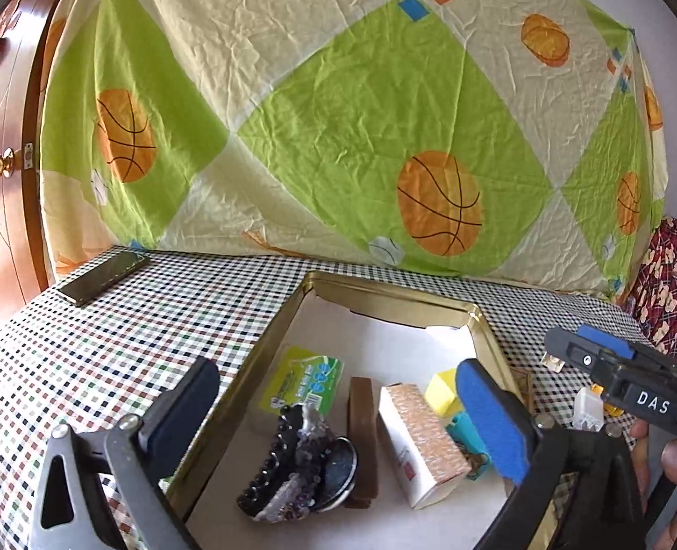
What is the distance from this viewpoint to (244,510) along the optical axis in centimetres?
9.7

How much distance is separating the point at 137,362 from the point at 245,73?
0.375 m

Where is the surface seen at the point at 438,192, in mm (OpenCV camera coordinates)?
(149, -123, 395)

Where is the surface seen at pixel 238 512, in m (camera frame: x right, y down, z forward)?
(-0.055, 0.132, 0.110)

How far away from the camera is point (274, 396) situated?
0.557 feet

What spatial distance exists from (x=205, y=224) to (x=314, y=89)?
258mm

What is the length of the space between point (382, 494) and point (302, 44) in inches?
18.94

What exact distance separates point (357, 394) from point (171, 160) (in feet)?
1.338

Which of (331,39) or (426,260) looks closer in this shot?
(331,39)

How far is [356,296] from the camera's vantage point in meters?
0.319

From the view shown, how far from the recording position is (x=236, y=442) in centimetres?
15.3

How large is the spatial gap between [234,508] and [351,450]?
78 mm

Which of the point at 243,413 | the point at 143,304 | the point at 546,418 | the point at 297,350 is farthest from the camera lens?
the point at 143,304

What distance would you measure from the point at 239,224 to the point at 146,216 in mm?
158

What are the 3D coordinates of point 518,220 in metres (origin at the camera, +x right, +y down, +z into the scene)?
(0.311, -0.095, 0.417)

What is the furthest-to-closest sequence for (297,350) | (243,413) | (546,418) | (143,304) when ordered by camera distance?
(143,304), (297,350), (243,413), (546,418)

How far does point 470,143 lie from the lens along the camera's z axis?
36.3 cm

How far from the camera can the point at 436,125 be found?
0.352 m

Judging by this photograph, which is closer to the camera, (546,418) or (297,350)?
(546,418)

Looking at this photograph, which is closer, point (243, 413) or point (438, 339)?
point (243, 413)

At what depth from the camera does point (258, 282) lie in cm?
38.5

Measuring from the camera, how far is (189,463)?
103mm

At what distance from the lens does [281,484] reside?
0.111 metres
